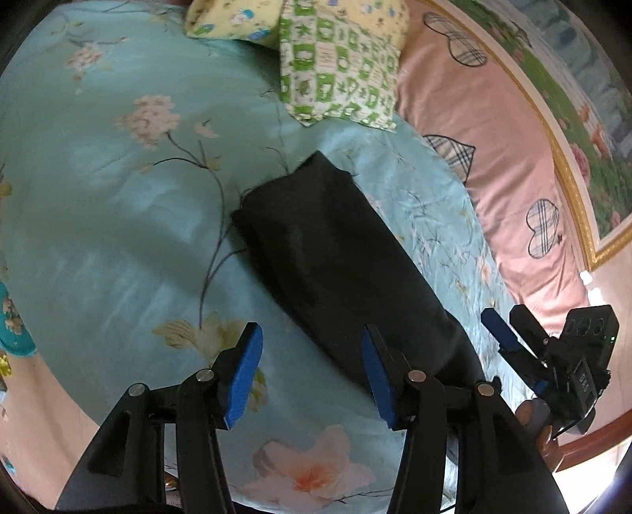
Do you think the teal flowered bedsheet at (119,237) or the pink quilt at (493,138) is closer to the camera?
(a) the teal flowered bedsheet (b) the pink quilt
a
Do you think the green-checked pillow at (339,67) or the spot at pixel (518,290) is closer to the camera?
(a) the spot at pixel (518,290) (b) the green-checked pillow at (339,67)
b
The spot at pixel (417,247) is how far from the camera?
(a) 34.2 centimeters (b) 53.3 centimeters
a
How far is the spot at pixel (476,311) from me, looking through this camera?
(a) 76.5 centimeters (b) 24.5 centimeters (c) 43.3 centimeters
c
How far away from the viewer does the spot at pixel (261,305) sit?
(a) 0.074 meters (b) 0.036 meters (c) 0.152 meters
c
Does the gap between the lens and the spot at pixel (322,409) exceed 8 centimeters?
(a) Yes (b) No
a
